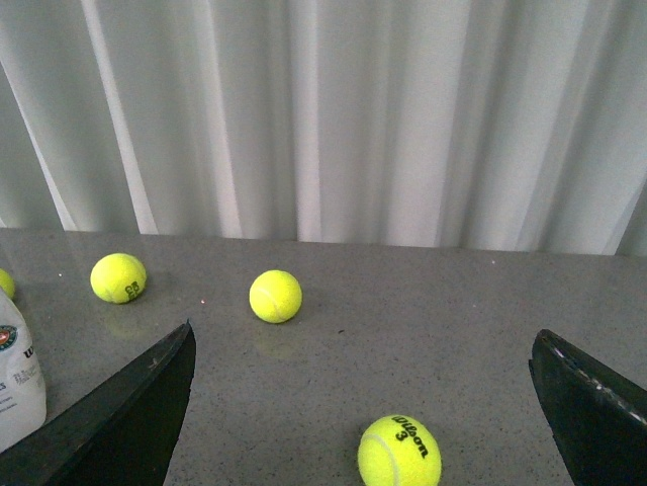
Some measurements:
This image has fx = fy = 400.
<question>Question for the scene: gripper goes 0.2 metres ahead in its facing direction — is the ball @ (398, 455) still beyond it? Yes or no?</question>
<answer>no</answer>
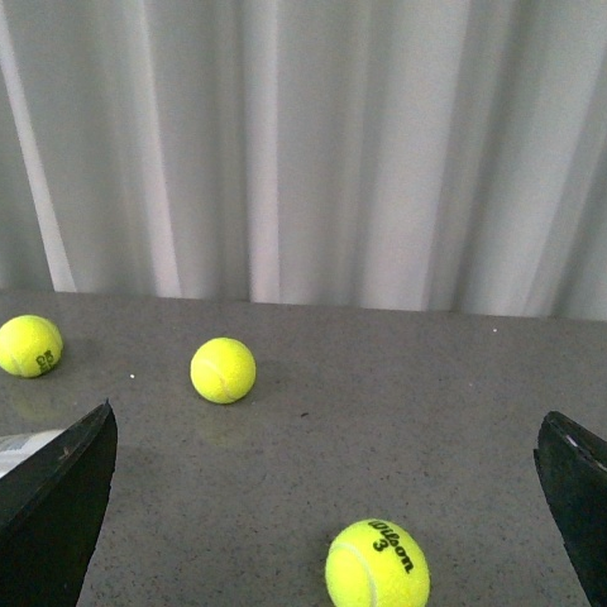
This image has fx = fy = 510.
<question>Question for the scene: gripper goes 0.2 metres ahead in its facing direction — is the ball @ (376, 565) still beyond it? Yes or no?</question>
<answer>no</answer>
